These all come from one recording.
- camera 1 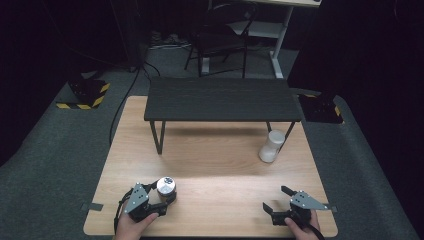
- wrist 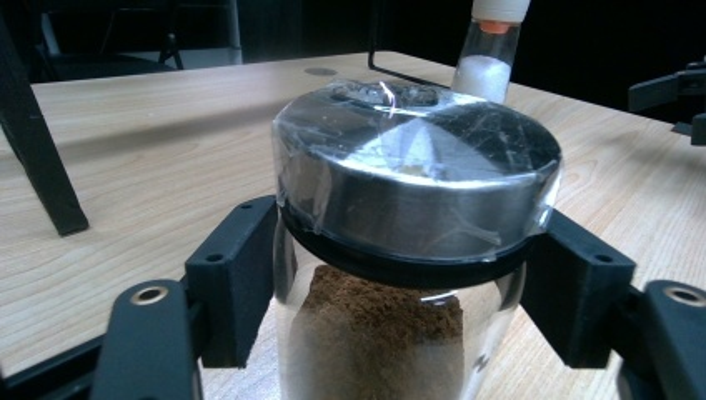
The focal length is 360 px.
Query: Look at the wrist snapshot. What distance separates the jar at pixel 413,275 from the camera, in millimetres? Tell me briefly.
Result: 61 mm or so.
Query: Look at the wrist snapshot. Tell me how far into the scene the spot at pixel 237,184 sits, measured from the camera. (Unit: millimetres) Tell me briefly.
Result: That's 299 mm.
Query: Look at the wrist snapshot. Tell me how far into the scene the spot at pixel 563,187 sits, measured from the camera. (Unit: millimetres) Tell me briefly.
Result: The camera is 342 mm from the spot at pixel 563,187.
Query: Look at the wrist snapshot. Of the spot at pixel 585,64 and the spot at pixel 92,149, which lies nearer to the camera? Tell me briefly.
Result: The nearer one is the spot at pixel 92,149.
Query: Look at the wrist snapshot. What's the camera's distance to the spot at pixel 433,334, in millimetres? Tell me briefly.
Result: Estimated at 67 mm.
